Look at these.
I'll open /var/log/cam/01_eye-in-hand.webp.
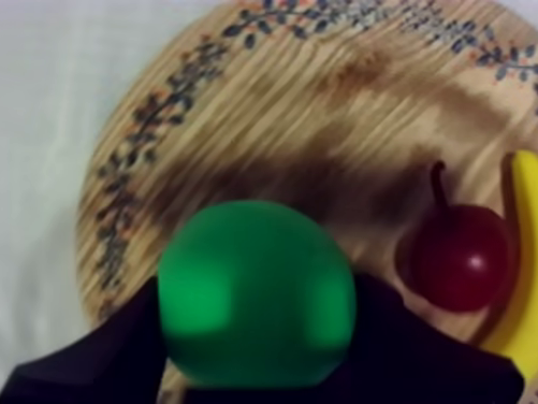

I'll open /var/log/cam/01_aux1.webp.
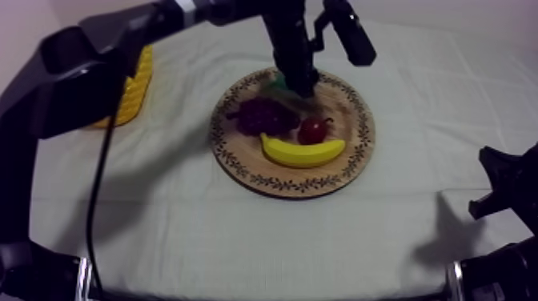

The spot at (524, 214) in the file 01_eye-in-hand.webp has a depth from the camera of 17.3 centimeters.
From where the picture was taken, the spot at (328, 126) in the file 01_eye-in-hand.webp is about 20.0 centimeters away.
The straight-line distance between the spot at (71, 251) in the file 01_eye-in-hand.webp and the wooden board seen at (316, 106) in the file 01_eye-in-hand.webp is 16.8 centimeters.
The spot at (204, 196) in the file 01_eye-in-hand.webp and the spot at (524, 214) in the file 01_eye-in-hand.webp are 16.2 centimeters apart.
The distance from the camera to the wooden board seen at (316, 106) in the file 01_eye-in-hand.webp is 19.8 centimeters.
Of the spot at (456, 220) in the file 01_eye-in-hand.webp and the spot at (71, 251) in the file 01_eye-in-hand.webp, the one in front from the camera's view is the spot at (456, 220) in the file 01_eye-in-hand.webp.
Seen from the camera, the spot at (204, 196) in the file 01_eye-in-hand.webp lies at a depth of 21.4 centimeters.
